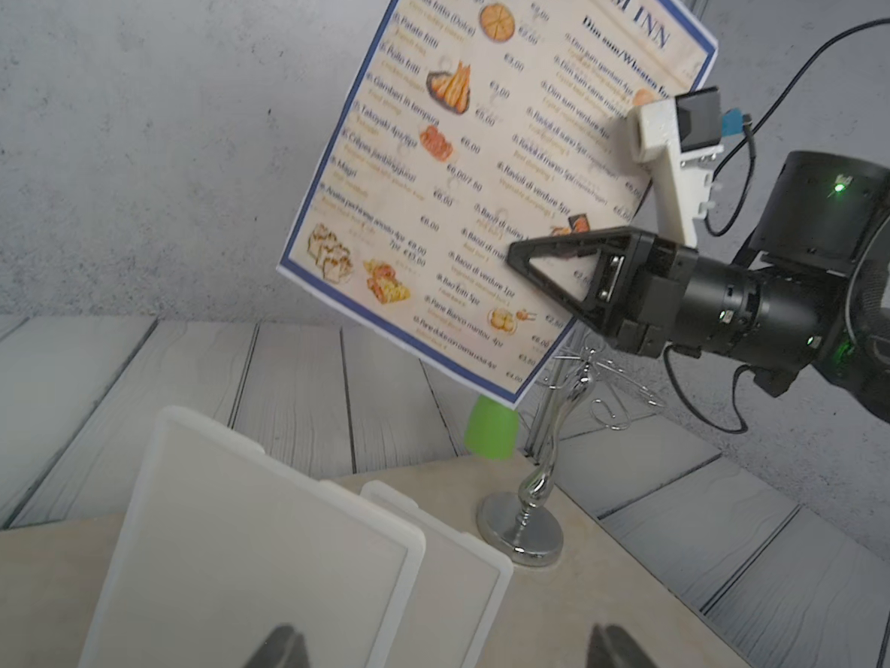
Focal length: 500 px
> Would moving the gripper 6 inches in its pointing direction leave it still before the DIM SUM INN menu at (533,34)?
Yes.
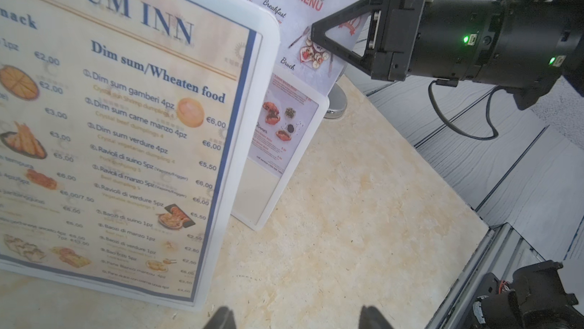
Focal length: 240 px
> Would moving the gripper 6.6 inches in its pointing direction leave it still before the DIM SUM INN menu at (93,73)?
No.
